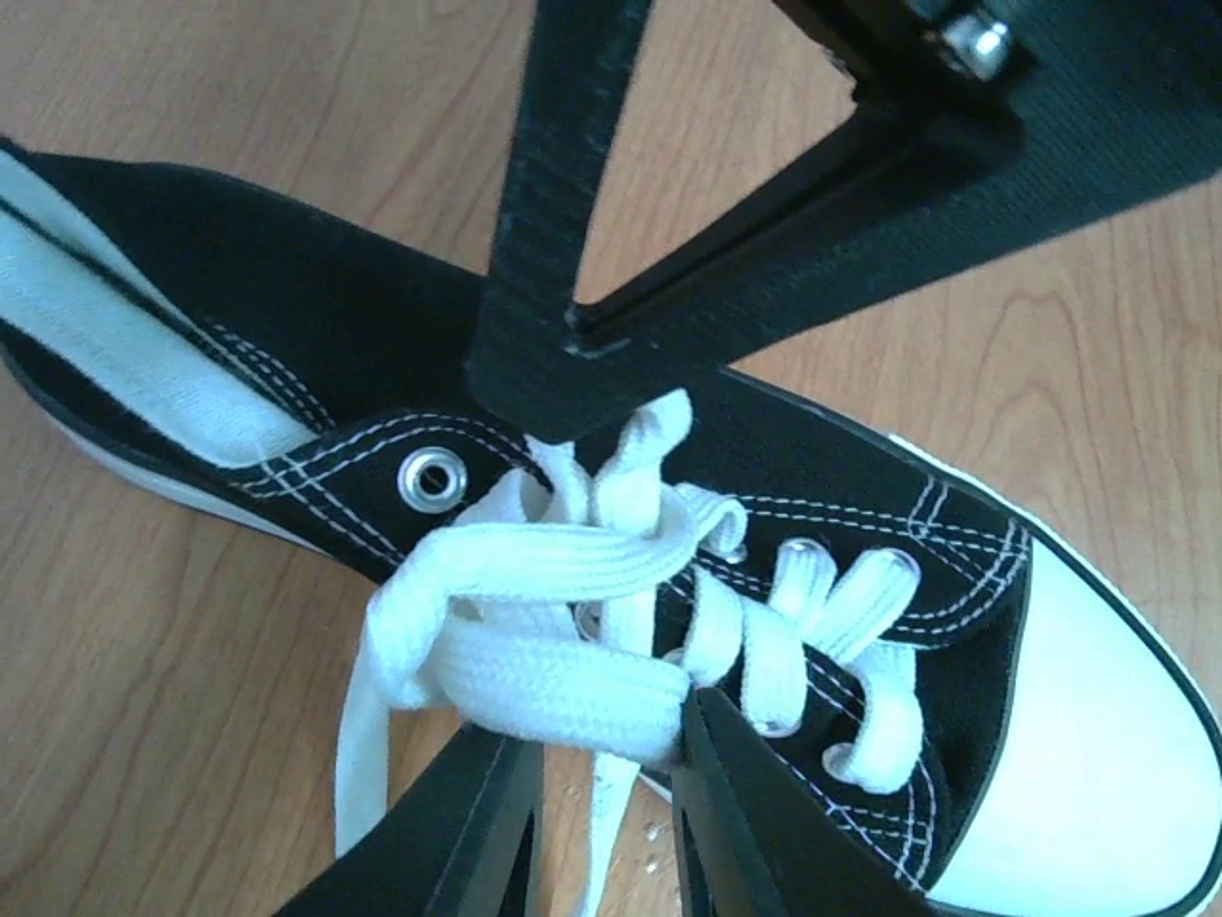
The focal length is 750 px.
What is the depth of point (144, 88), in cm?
18.3
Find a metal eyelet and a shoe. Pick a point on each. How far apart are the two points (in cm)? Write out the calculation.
Metal eyelet: pixel (430, 472), depth ~ 11.4 cm
Shoe: pixel (243, 352), depth ~ 13.3 cm
Difference in the image plane ~ 4.3 cm
Depth difference = 13.3 - 11.4 = 1.9 cm
Total distance = sqrt(difference in the image plane**2 + depth difference**2) = sqrt(4.3**2 + 1.9**2) = 4.7 cm
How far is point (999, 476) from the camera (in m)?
0.187
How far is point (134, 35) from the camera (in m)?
0.187
